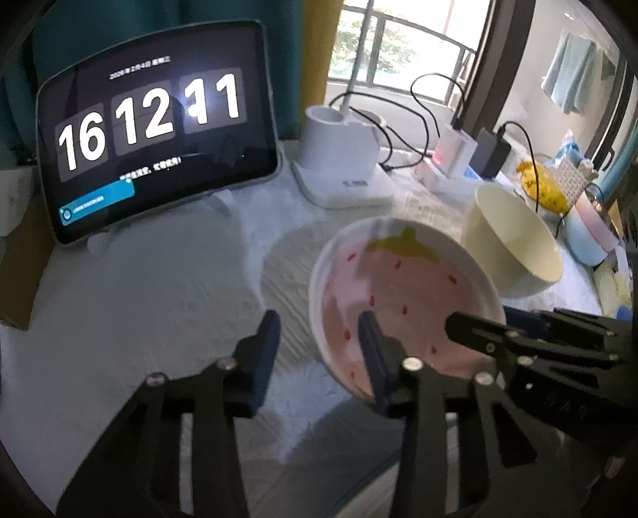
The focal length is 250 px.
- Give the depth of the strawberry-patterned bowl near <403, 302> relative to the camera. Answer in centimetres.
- Roughly 16.8 centimetres.
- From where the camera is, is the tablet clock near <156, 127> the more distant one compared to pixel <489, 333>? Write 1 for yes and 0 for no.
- 1
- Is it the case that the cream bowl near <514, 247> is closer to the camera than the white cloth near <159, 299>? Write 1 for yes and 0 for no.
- 0
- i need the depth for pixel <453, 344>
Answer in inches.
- Its depth is about 5.4 inches.
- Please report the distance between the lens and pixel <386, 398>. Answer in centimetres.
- I'd say 6.5 centimetres.
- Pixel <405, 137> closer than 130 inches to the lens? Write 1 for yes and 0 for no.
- 1
